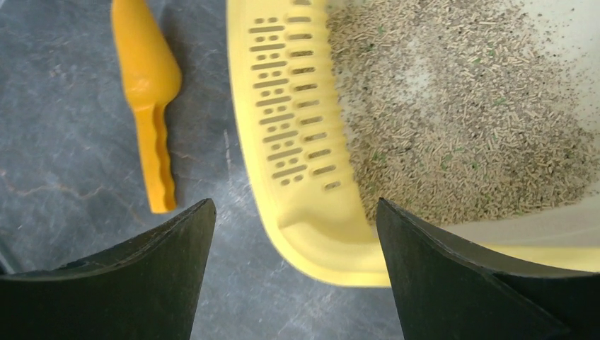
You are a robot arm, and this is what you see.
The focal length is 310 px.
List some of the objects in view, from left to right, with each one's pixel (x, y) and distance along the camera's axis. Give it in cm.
- orange plastic scoop: [151, 77]; 29.3 cm
- yellow plastic litter box: [289, 122]; 21.7 cm

